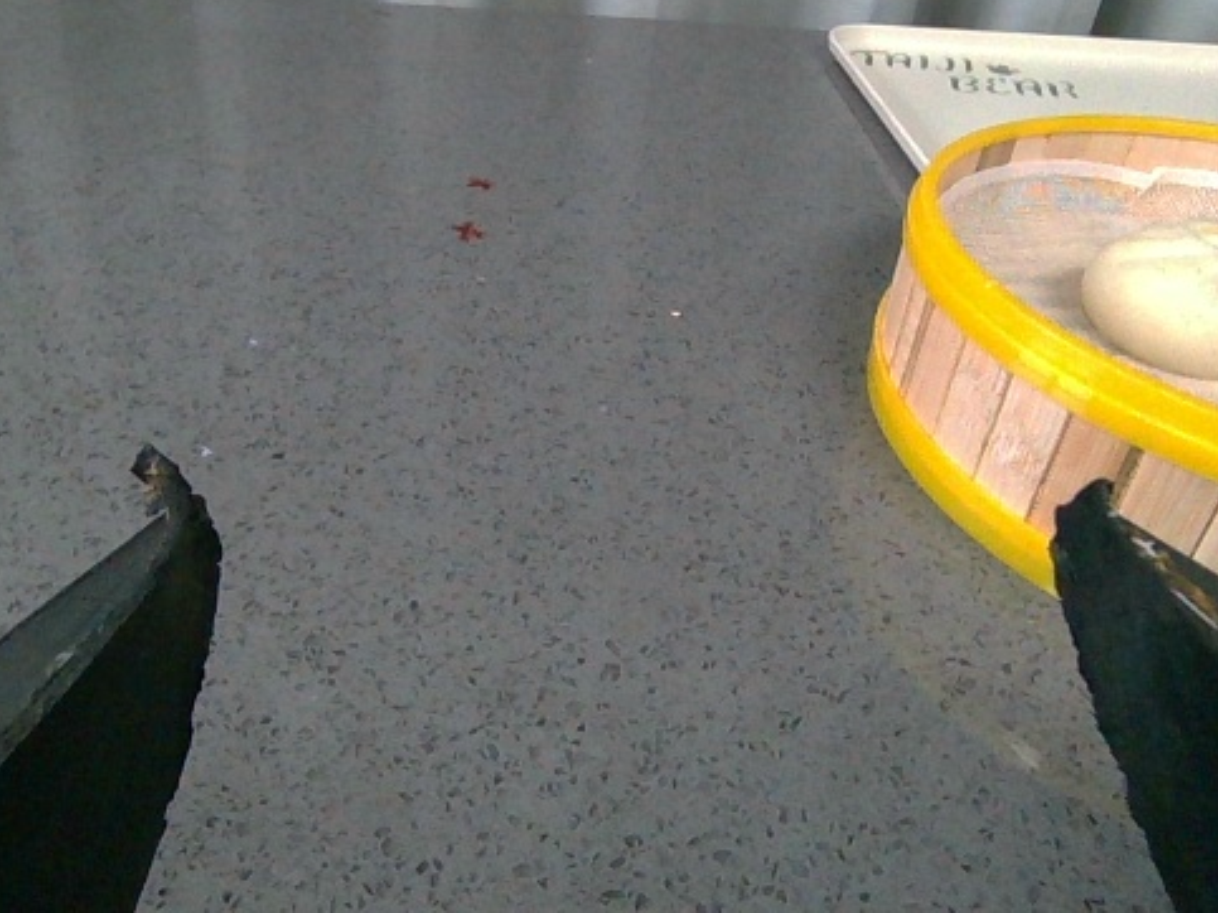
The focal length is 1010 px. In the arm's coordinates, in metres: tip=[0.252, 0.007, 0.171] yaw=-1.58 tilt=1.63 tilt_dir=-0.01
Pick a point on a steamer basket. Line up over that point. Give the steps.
Steamer basket: at (1004, 409)
Going straight down, the gripper lands: below the picture
Offset right in the picture: about 0.114 m
Offset up in the picture: about 0.139 m
Picture right, in the arm's axes = (cos(yaw), sin(yaw)) = (cos(-1.58), sin(-1.58)) = (-0.009, -1.000)
Picture up, in the arm's axes = (-sin(yaw), cos(yaw)) = (1.000, -0.009)
Move = offset right * picture right + offset up * picture up = 0.114 * (-0.009, -1.000) + 0.139 * (1.000, -0.009) = (0.138, -0.115) m
Target = tip + move = (0.252, 0.007) + (0.138, -0.115) = (0.390, -0.108) m
Distance to move = sqrt(0.138^2 + (-0.115)^2) = 0.180 m
Lined up to begin with (within 0.02 m)? 0.180 >= 0.02, so no
